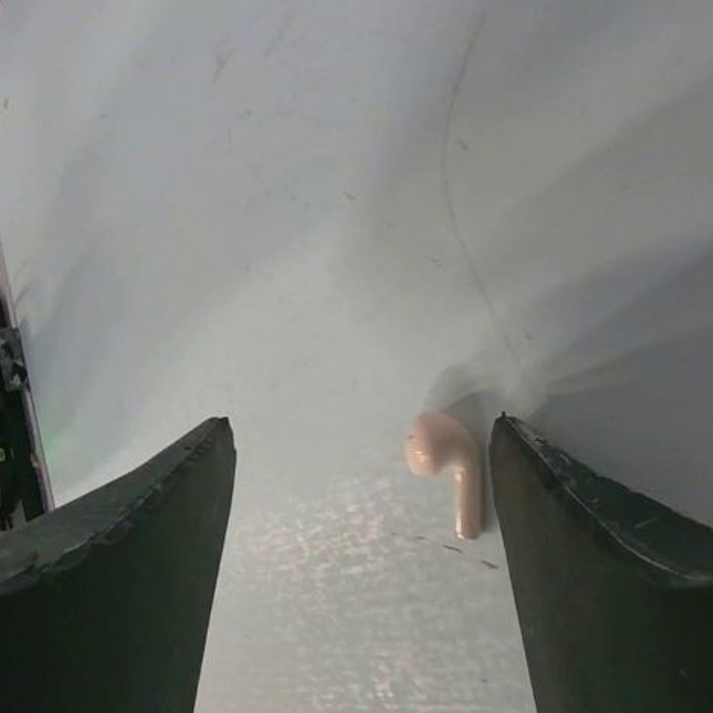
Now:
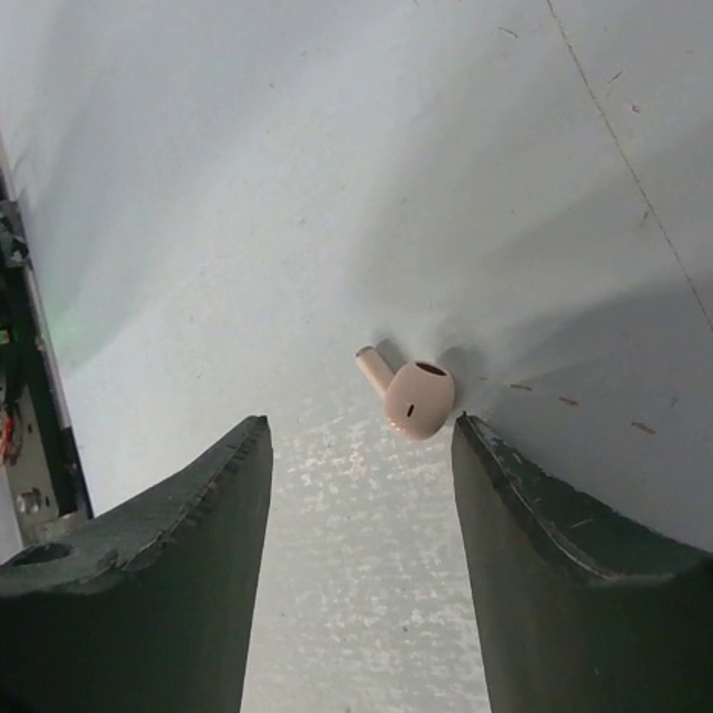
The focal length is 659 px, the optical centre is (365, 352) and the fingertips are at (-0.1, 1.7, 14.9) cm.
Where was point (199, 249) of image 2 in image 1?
[186, 393]
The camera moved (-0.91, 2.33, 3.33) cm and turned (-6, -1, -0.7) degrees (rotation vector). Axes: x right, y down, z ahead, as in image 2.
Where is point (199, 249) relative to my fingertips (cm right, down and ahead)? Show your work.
Match in image 1: (186, 393)
Lens distortion: small
With the camera's turn undone = (186, 393) rotated by (6, 1, 0.7) degrees = (198, 322)
Disparity in y = 322 - 249 = 73 px
Pixels from centre = 322 - 352 = -30 px
Depth = (focal length * move down - pixels from centre * move ahead) / disparity = (659 * 2.33 - (-30) * 3.33) / 73 = (1535.47 - (-99.9)) / 73 = 1635.37 / 73 = 22.4 cm
Right of the camera = (x - centre x) * depth / focal length = (199 - 365) * 22.4 / 659 = -5.6 cm
Down from the camera = (y - centre y) * depth / focal length = (249 - 352) * 22.4 / 659 = -3.5 cm
From the fingertips = (right, down, depth) - fingertips = (-5.6, -3.5, 22.4) - (-0.1, 1.7, 14.9) = (-5.5, -5.2, 7.5) cm
Would the fingertips close on that exact spot? no
